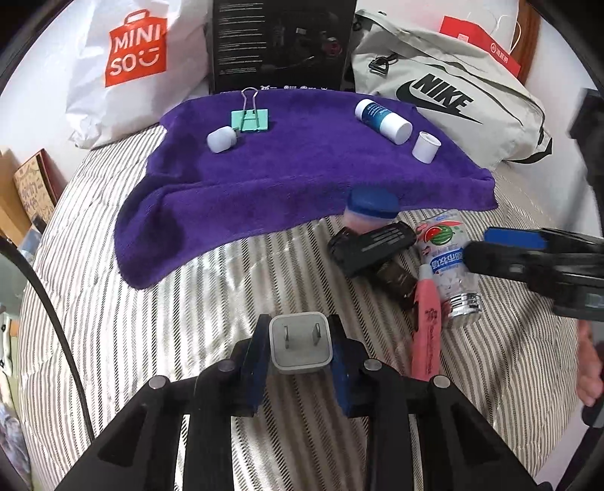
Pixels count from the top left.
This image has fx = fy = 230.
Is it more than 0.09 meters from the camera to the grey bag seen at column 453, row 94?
Yes.

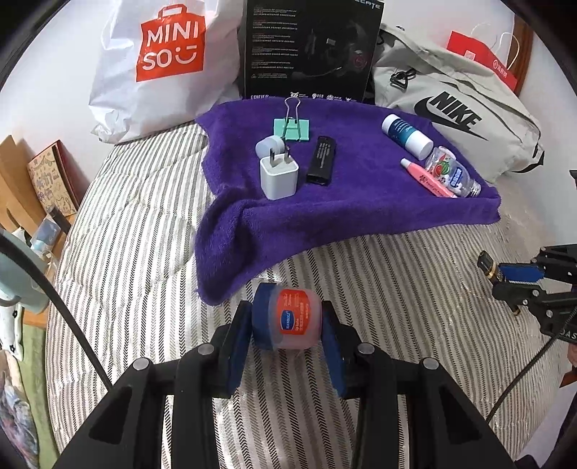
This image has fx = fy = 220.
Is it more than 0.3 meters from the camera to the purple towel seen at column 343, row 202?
No.

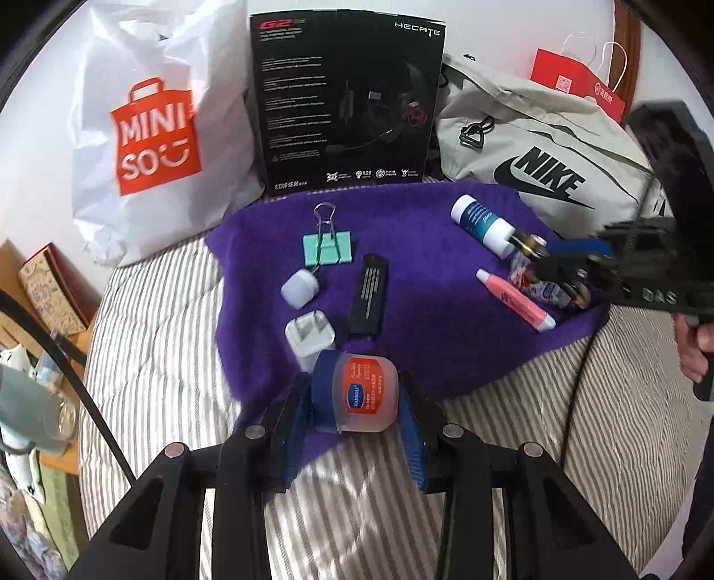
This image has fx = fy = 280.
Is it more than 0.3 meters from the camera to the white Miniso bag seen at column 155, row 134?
No.

